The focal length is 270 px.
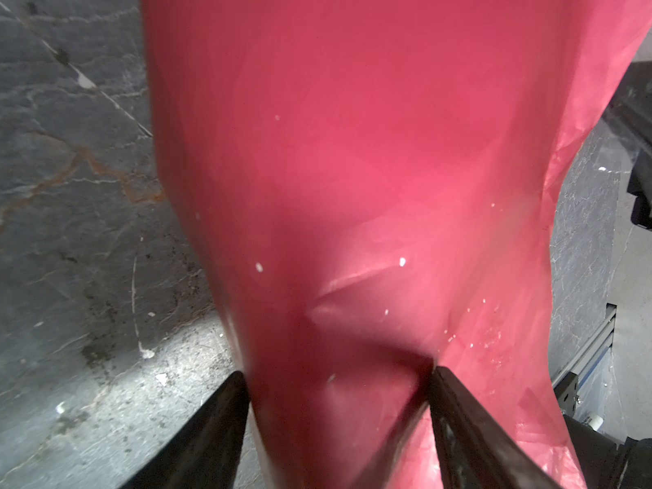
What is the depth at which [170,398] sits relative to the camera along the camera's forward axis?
122mm

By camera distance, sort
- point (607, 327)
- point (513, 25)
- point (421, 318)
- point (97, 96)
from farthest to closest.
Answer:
point (607, 327)
point (97, 96)
point (421, 318)
point (513, 25)

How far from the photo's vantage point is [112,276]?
105mm

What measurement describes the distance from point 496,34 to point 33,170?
13.5 centimetres

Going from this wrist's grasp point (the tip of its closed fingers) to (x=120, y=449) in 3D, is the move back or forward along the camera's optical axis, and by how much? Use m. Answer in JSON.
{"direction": "forward", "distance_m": 0.020}

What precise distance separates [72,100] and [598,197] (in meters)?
0.558

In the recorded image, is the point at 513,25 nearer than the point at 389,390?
Yes

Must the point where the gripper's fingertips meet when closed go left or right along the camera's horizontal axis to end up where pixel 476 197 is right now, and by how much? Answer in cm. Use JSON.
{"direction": "right", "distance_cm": 3.2}

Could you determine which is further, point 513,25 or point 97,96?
point 97,96

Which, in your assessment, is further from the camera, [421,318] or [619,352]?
[619,352]

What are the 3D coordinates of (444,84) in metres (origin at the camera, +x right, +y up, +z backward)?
(0.023, 0.029, -0.051)

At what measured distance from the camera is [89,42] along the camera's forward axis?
0.092 metres

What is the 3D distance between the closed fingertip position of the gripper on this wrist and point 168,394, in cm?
7.6

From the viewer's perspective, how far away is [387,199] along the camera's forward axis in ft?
0.178

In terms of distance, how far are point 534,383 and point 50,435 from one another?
0.199m

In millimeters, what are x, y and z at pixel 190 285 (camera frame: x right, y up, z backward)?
(-57, -16, -119)

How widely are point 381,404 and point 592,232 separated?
490 millimetres

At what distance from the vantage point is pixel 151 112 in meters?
0.103

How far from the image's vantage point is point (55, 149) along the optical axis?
3.64 inches

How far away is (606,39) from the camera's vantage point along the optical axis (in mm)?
70

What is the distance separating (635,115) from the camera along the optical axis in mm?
111

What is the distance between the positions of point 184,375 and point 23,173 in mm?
88

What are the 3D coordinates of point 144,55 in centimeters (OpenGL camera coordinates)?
(-6.5, 6.4, -9.9)

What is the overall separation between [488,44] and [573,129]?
0.061 meters

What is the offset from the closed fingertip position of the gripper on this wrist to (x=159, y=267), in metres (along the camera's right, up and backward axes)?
(-0.070, 0.038, -0.016)

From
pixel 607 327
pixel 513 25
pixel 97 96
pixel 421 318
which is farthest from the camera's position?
pixel 607 327

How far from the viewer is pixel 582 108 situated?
8.3 centimetres
